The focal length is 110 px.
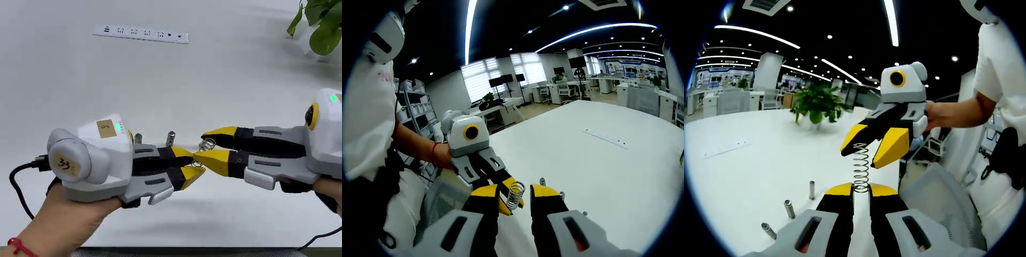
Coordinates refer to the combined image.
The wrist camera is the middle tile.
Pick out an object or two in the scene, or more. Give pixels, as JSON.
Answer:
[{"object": "small steel spring", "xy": [514, 193]}]

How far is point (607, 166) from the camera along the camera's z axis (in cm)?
28.2

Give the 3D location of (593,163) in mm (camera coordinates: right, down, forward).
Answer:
(284, 112, 326)

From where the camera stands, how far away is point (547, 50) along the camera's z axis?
4586mm

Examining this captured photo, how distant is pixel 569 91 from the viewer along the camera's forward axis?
3.12 m

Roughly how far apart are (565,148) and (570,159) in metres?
0.08

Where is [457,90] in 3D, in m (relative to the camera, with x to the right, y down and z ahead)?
(-2.297, -1.678, 3.880)

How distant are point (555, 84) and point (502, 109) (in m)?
2.22

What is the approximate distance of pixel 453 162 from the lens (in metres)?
0.17

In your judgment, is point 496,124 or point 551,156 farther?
point 496,124

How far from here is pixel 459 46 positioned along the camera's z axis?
8.147 ft

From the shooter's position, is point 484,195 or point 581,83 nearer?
point 484,195

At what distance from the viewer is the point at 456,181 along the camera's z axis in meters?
1.56

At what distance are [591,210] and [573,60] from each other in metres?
3.93

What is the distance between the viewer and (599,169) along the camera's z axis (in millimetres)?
292

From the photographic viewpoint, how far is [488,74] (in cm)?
420.7

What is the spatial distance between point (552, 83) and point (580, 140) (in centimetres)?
441.8

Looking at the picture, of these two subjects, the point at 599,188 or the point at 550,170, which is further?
the point at 550,170
